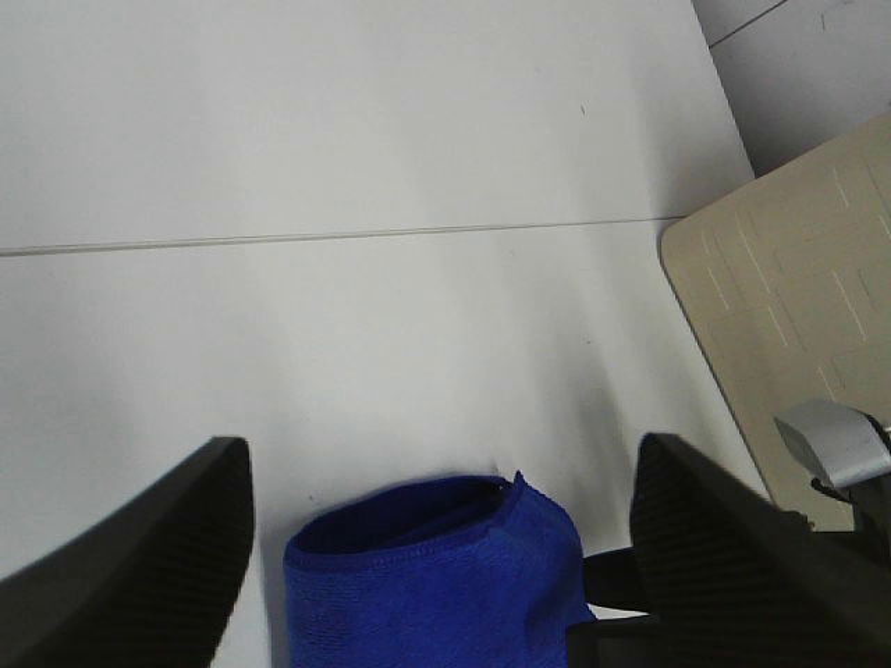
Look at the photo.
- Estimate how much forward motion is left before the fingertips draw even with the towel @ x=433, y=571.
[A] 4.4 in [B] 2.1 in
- A
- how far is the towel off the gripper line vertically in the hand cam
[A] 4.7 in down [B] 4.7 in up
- A
